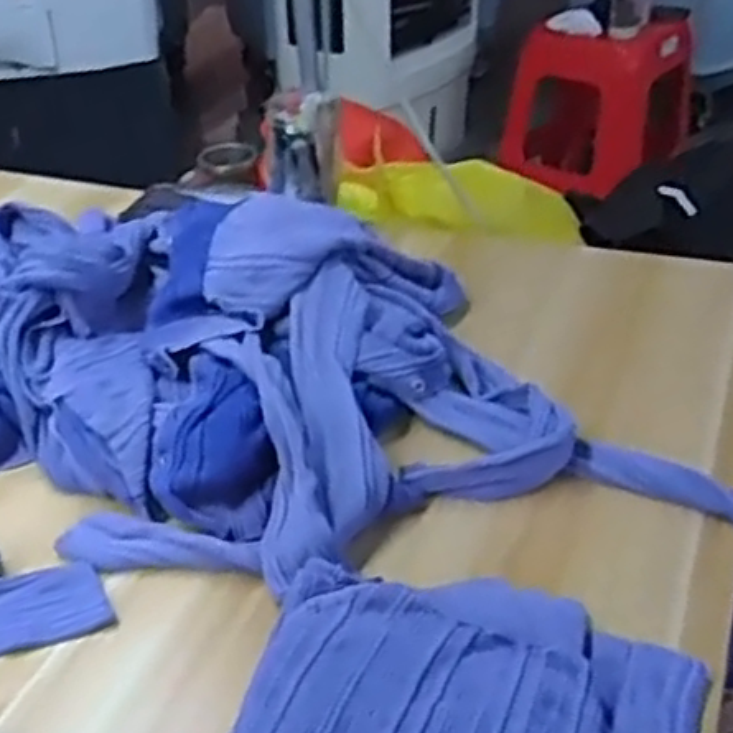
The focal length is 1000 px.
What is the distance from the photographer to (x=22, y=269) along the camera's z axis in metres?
0.856

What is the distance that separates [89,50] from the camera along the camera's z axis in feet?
7.737

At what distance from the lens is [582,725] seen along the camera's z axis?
23.02 inches

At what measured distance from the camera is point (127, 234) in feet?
3.143

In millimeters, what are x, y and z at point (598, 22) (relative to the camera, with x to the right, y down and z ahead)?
(520, -775, 2450)

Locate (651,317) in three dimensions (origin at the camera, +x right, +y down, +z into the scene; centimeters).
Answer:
(27.4, -4.5, 101.7)

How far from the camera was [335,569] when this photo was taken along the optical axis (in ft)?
2.186

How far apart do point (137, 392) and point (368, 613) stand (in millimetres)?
275

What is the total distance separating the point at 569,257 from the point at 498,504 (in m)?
0.399

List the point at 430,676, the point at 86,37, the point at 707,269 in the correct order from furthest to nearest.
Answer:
the point at 86,37 > the point at 707,269 > the point at 430,676

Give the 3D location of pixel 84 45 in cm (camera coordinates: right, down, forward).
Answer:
(-65.6, -74.1, 235.4)

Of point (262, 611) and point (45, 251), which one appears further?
point (45, 251)

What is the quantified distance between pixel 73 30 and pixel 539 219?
1516mm

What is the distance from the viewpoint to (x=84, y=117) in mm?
2499

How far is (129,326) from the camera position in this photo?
91.0 cm

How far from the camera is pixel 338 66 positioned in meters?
2.562

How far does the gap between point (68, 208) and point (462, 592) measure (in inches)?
33.36

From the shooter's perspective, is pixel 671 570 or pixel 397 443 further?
pixel 397 443

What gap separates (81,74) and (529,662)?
213.8 cm

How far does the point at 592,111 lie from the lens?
2.388m

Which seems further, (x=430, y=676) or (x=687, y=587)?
(x=687, y=587)

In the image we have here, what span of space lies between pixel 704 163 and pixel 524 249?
307 millimetres

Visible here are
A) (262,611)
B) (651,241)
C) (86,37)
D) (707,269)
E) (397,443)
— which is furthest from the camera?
(86,37)
